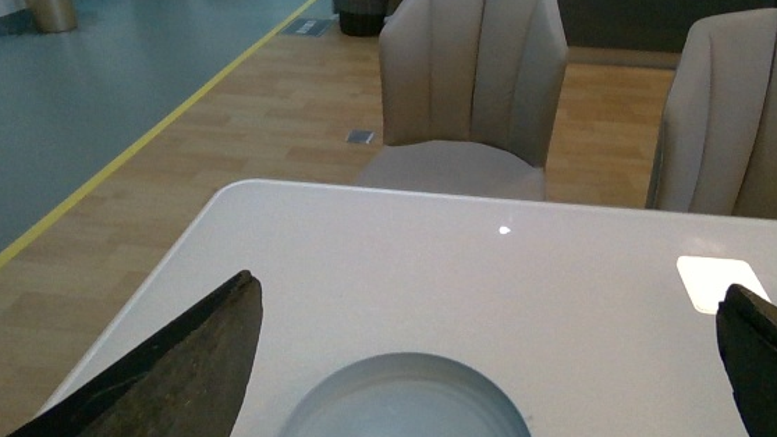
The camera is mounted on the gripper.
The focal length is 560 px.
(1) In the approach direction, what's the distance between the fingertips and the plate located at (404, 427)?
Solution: 8.5 inches
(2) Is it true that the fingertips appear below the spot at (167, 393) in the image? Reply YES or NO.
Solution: NO
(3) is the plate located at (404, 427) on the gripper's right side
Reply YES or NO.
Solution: NO
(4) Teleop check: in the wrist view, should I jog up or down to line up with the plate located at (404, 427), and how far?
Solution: Down: 13.3 inches
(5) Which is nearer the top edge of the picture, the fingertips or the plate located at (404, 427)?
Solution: The fingertips
